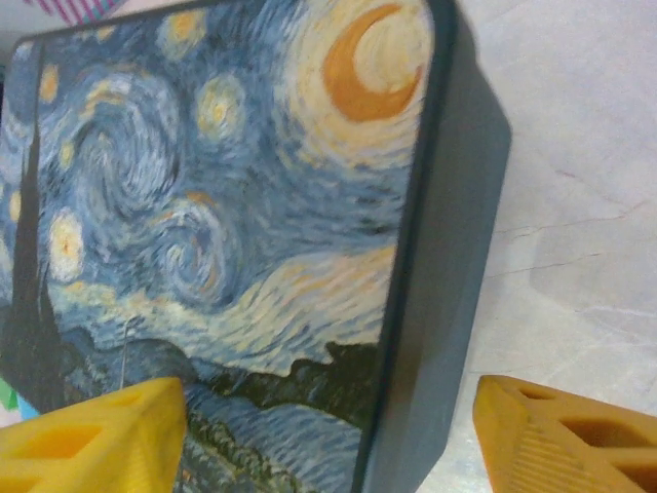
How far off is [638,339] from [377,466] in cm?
8.5

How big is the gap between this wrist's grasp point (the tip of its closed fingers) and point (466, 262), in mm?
48

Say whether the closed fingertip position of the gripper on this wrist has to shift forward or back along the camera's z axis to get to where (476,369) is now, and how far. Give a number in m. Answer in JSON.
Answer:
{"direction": "forward", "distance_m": 0.038}

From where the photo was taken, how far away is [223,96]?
88mm

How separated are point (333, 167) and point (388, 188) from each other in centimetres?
1.2

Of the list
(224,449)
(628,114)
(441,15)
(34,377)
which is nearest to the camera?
(441,15)

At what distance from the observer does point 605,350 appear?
112 mm

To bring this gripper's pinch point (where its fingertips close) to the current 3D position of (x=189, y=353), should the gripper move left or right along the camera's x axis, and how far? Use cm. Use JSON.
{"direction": "left", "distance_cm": 3.3}

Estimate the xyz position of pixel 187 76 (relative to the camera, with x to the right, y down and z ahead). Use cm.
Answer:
(-3.2, -4.1, 9.5)

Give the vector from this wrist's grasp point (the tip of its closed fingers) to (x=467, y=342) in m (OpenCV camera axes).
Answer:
(0.045, -0.005, 0.037)

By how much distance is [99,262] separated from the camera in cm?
11.6

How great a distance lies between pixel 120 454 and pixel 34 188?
113mm

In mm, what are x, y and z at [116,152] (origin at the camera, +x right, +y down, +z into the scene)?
(-57, -26, 111)

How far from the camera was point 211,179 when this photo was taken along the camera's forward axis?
0.090 metres

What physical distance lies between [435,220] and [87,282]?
10.3 cm

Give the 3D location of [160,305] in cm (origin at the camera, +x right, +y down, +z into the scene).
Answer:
(-4.1, 1.4, 10.0)

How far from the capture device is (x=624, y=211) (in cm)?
11.0

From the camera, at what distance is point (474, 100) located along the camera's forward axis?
8.1 centimetres

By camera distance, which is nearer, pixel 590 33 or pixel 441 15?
pixel 441 15

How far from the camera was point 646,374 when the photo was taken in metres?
0.107

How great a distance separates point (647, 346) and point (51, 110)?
0.631 feet

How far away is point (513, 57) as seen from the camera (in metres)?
0.127

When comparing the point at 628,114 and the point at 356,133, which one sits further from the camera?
the point at 628,114

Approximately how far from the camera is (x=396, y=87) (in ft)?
0.219

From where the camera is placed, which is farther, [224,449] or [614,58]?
[614,58]

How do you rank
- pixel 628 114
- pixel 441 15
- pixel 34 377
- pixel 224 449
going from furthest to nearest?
1. pixel 34 377
2. pixel 628 114
3. pixel 224 449
4. pixel 441 15

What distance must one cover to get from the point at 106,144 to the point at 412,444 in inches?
4.45
